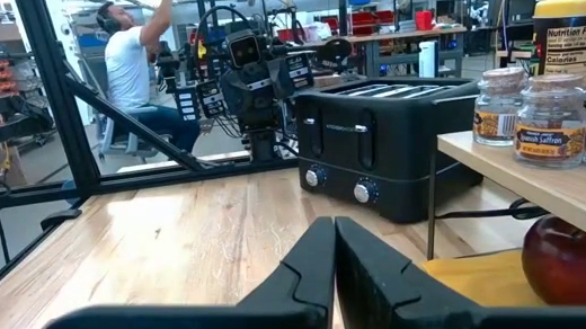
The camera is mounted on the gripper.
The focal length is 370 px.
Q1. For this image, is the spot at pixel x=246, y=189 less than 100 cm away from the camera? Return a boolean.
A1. True

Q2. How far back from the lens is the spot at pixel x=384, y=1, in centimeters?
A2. About 362.8 cm.

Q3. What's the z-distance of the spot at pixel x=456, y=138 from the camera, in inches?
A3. I'd say 13.1 in.

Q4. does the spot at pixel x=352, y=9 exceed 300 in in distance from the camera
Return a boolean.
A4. False

